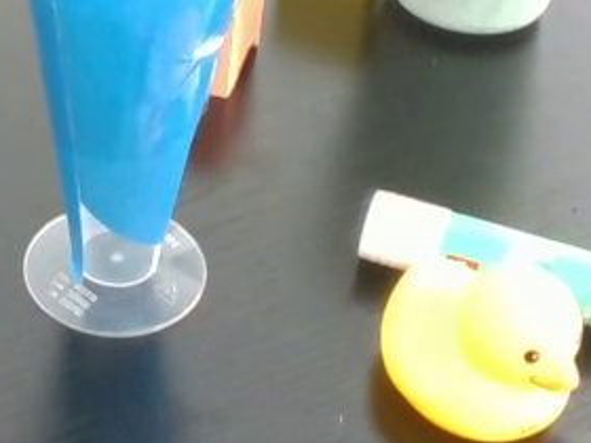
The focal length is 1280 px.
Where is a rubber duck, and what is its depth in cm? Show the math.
Position in the image: (478, 342)
Edges: (382, 345), (576, 356)
Apparent span = sqrt((576 - 382)^2 + (356 - 345)^2) = 194 px
Physical span ≈ 5.0 cm
Depth = focal length * physical span / apparent span = 1280 * 5.0 / 194 = 33.0 cm
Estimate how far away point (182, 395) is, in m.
0.338
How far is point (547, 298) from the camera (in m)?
0.316
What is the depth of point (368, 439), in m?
0.330
